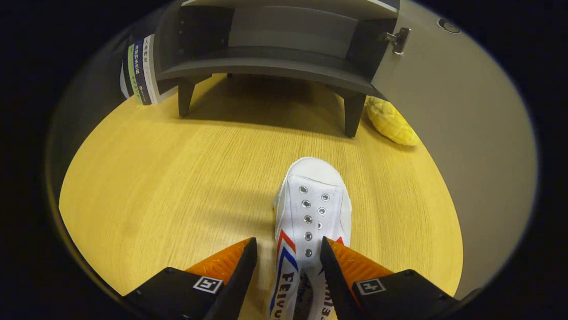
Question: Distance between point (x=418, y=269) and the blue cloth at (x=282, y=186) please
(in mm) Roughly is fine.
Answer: I can't spot any blue cloth.

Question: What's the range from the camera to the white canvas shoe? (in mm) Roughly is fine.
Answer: Close to 130 millimetres.

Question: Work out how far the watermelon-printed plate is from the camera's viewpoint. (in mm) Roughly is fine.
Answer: I can't see the watermelon-printed plate here.

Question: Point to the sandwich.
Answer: I don't see the sandwich anywhere in the frame.

